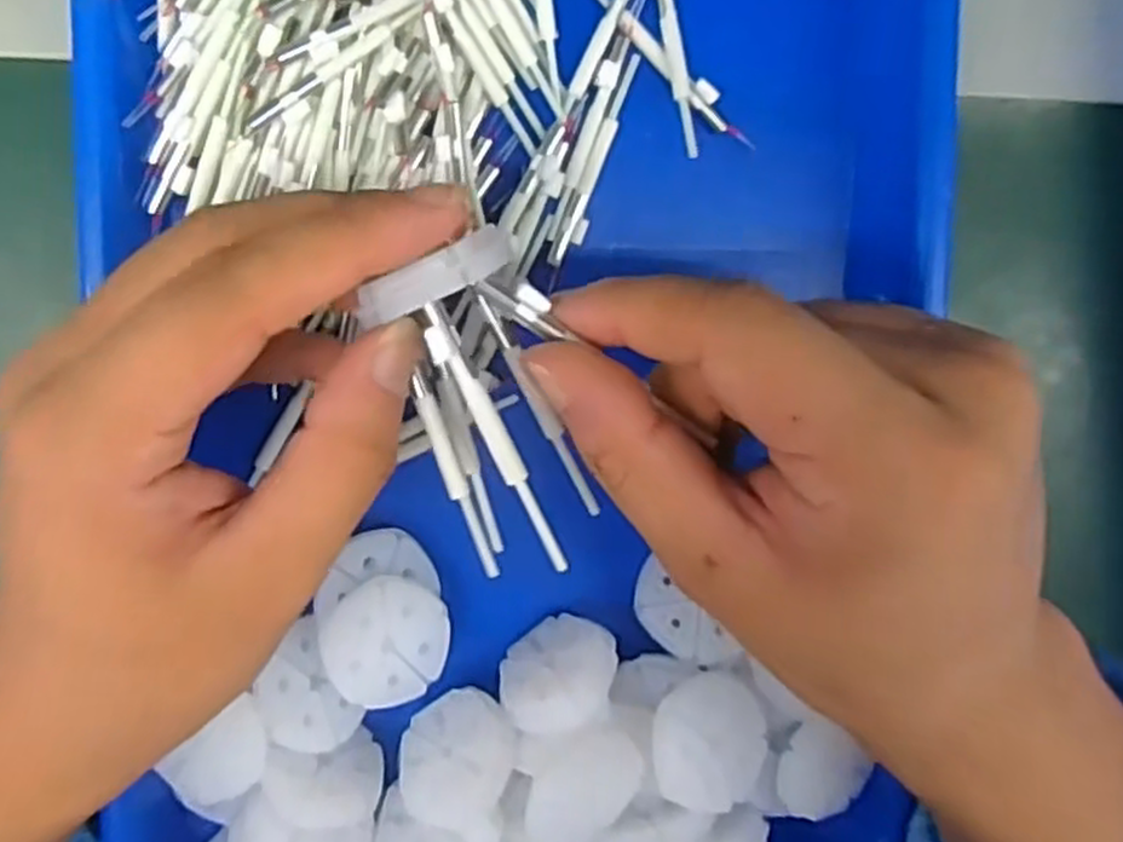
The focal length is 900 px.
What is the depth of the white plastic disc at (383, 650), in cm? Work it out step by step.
Edges: (385, 572), (385, 710)
Actual size ≈ 4.1 cm
Size in pixels = 710 − 572 = 138 px
Depth = focal length × actual size / size in pixels = 900 × 4.1 / 138 = 26.7 cm
